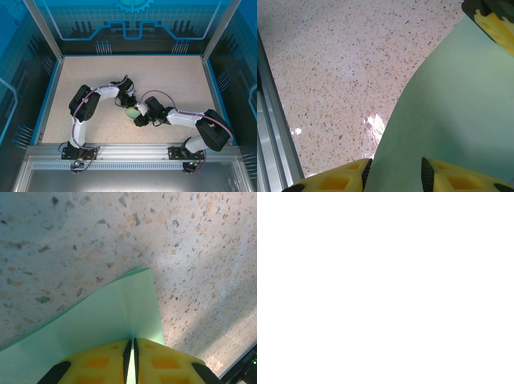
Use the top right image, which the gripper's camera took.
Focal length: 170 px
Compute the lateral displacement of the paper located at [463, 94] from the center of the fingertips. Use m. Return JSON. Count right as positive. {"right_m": 0.050}
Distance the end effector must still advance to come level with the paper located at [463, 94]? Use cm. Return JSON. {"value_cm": 4.9}
